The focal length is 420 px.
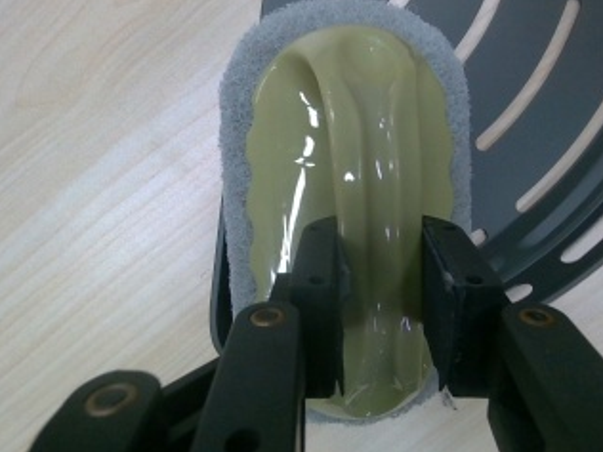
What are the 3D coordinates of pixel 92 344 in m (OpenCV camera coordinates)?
(-0.110, 0.063, 0.230)

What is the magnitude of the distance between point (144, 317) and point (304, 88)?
0.558ft

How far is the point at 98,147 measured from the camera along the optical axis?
0.212 meters

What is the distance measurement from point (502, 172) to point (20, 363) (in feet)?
0.900

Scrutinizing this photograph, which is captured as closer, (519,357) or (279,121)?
(519,357)

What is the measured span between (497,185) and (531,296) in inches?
2.35

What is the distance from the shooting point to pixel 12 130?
0.211m

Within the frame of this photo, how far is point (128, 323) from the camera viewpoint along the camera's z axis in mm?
227

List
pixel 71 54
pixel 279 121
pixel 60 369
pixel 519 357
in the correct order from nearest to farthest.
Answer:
pixel 519 357
pixel 279 121
pixel 71 54
pixel 60 369

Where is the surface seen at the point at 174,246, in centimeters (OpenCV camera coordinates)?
(-6.4, 1.1, 22.0)

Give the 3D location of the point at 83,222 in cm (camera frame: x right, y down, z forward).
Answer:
(-10.9, -0.2, 21.8)

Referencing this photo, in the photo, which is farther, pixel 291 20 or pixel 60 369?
pixel 60 369

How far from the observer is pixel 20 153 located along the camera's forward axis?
21.3 centimetres

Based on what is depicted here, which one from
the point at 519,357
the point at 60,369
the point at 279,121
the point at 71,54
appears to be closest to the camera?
the point at 519,357

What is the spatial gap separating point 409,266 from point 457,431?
7.59 inches

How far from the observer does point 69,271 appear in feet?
0.731

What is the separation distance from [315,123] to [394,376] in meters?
0.066

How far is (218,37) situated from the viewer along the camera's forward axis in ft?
0.660

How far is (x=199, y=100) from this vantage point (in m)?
0.206

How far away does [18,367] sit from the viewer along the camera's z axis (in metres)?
0.232

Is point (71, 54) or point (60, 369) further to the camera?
point (60, 369)

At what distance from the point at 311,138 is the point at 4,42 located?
0.594 ft

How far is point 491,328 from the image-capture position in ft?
0.244
